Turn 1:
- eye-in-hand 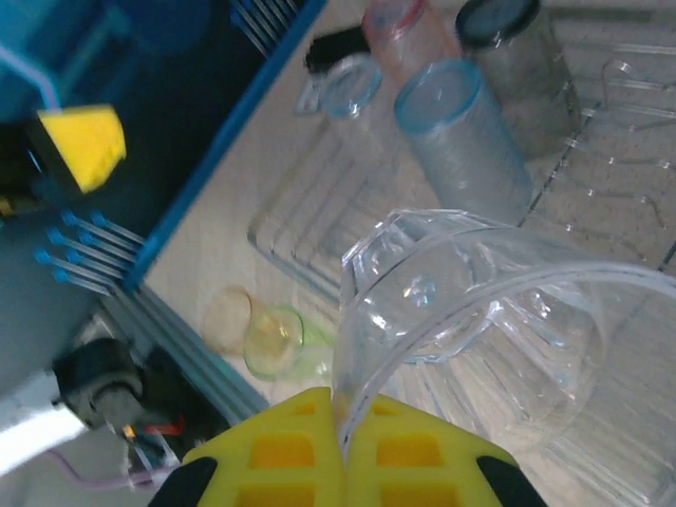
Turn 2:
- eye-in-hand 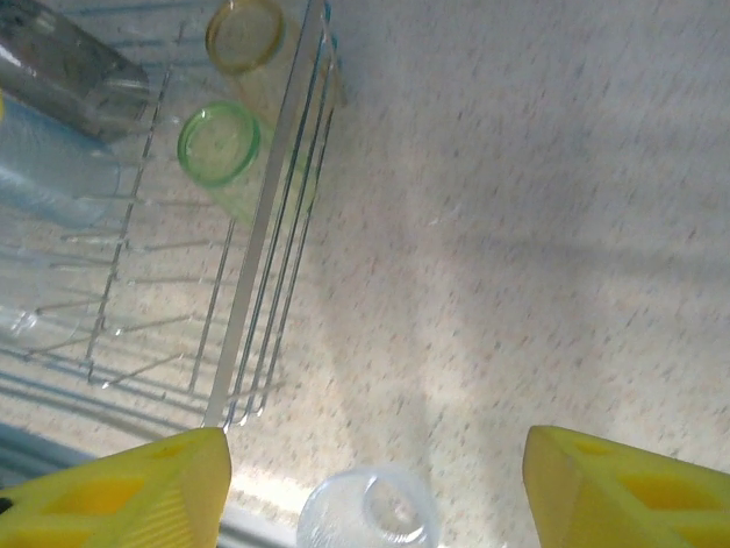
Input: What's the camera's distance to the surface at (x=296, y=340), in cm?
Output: 35 cm
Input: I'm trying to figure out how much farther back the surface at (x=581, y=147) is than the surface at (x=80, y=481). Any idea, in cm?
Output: 24 cm
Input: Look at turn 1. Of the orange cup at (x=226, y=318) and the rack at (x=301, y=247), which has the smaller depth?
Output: the orange cup
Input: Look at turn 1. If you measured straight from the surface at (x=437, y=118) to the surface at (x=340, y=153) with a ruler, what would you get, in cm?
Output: 30 cm
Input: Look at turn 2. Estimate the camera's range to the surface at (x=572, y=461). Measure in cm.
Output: 7 cm
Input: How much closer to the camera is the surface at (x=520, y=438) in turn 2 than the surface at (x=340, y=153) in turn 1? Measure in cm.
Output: 29 cm
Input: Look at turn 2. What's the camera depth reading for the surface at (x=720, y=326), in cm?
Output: 27 cm
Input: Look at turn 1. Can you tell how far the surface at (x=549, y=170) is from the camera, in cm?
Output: 41 cm
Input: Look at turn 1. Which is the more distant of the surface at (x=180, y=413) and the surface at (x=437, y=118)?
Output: the surface at (x=180, y=413)
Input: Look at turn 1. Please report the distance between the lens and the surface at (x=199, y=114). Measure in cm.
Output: 75 cm
